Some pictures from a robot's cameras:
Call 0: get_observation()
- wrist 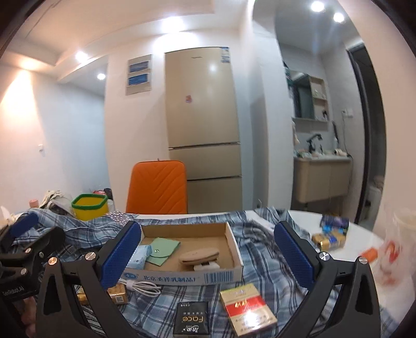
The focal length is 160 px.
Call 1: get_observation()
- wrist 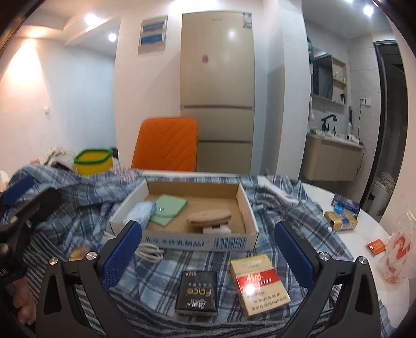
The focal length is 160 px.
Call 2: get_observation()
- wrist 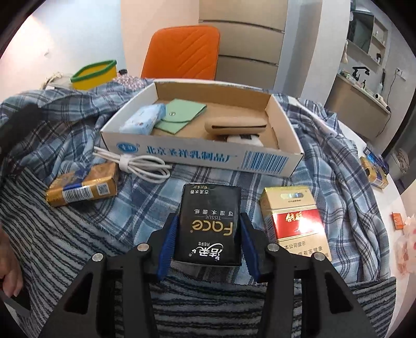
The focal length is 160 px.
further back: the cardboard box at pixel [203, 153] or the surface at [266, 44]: surface at [266, 44]
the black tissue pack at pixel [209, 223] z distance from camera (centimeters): 10.8
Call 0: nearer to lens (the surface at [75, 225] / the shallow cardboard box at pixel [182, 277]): shallow cardboard box at pixel [182, 277]
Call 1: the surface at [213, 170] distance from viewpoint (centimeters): 121.2
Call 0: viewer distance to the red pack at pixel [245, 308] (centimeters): 16.1
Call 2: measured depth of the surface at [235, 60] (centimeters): 80.3
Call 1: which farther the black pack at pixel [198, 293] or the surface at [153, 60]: surface at [153, 60]
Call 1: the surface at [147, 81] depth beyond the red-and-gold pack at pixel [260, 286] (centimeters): 124.5
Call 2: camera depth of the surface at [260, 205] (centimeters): 16.1
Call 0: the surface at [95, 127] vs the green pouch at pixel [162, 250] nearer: green pouch at pixel [162, 250]
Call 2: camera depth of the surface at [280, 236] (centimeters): 11.9
